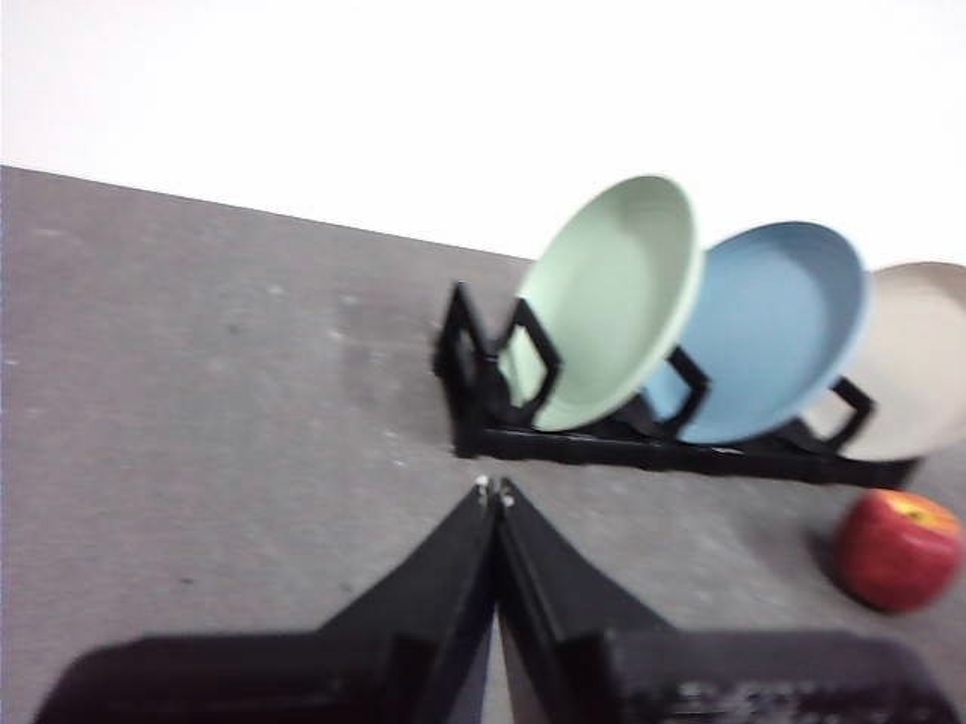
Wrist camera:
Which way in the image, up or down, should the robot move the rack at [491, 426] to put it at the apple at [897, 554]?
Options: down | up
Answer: down
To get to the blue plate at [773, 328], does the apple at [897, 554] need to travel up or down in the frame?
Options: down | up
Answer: up
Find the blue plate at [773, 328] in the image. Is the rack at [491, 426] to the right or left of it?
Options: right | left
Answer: left
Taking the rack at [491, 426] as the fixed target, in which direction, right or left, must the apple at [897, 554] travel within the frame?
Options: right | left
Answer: left
